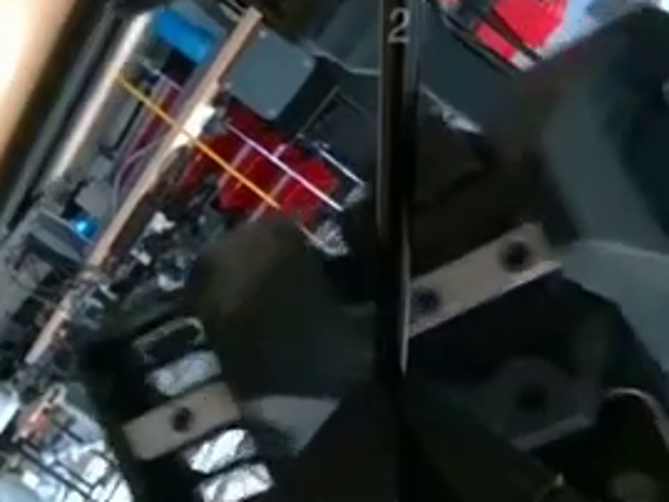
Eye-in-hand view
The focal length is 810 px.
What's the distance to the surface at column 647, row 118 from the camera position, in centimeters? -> That's 14.1 centimeters.
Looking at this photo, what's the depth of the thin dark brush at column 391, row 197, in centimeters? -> 10.8 centimeters or so.
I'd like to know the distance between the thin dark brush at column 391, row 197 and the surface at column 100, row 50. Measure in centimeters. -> That's roughly 48.5 centimeters.
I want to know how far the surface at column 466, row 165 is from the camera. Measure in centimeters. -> Approximately 17.5 centimeters.
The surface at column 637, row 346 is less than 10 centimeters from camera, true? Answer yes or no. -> no
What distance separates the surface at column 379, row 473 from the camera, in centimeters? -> 7.6 centimeters or so.
